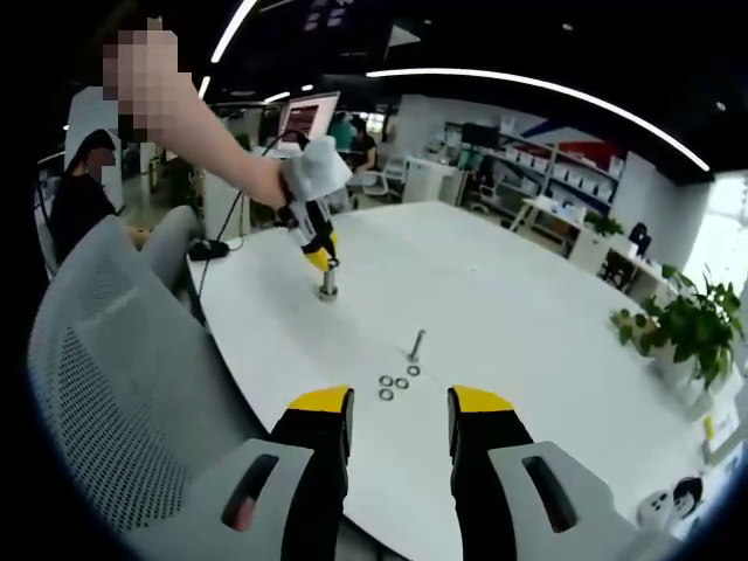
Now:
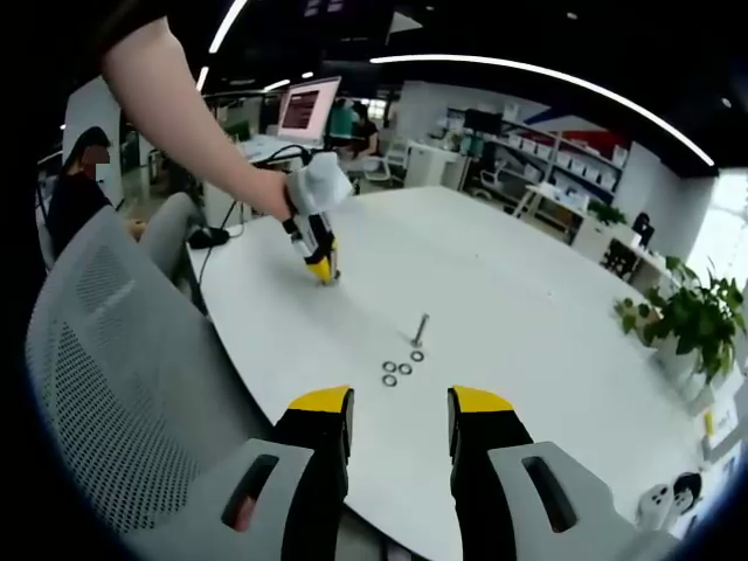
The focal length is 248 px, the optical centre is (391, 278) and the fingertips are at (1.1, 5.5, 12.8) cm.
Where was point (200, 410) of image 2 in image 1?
[199, 421]
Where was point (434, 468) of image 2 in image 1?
[431, 477]
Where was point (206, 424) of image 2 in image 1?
[205, 435]
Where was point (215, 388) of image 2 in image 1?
[214, 400]
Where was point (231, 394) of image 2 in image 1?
[230, 407]
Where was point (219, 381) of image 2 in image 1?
[217, 393]
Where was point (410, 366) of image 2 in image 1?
[407, 380]
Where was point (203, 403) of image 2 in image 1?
[202, 414]
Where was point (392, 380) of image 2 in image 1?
[388, 394]
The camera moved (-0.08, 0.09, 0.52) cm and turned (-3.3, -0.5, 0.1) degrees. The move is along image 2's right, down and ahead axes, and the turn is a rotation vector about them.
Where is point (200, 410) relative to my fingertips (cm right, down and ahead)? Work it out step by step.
Match in image 1: (199, 421)
Lens distortion: too large to triangulate
Depth ≈ 18.5 cm
Right of the camera ≈ -21.4 cm
Down from the camera ≈ 14.8 cm
From the fingertips = (right, down, depth) - fingertips = (-21.4, 14.8, 18.5) - (1.1, 5.5, 12.8) = (-22.5, 9.3, 5.7) cm
Between the fingers? no
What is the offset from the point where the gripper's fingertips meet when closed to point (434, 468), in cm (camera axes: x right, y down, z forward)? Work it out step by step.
Match in image 1: (431, 477)
Lens distortion: too large to triangulate
Depth ≈ 20.5 cm
Right of the camera ≈ 4.6 cm
Down from the camera ≈ 20.3 cm
From the fingertips = (right, down, depth) - fingertips = (4.6, 20.3, 20.5) - (1.1, 5.5, 12.8) = (3.5, 14.8, 7.7) cm
Between the fingers? no
